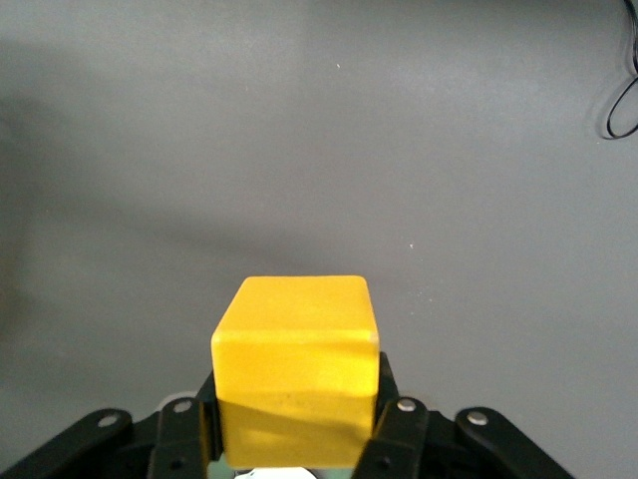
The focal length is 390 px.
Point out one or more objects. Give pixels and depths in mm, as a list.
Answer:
- block (297,344): 114 mm

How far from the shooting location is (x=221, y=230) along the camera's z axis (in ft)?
1.890

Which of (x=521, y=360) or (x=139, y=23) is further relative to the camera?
(x=521, y=360)

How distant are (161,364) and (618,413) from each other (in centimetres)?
71.2

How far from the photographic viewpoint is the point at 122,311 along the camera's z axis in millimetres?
639

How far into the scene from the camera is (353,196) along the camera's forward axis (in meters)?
0.534

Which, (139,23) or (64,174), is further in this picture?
(64,174)

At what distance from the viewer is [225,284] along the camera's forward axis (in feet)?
1.961

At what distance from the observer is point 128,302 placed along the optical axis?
2.077 ft

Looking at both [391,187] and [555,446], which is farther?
[555,446]

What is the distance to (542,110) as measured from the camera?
473 millimetres

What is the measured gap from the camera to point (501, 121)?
483 millimetres

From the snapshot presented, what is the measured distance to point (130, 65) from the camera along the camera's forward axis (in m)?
0.534

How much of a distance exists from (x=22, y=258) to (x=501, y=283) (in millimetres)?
763

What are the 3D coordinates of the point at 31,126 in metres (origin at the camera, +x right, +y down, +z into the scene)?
(-0.441, -0.174, 0.580)

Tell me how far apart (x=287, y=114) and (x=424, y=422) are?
47.4cm

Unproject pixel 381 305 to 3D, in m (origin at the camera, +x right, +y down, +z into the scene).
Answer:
(0.088, 0.095, 0.569)

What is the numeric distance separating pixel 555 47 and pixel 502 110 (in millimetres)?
88
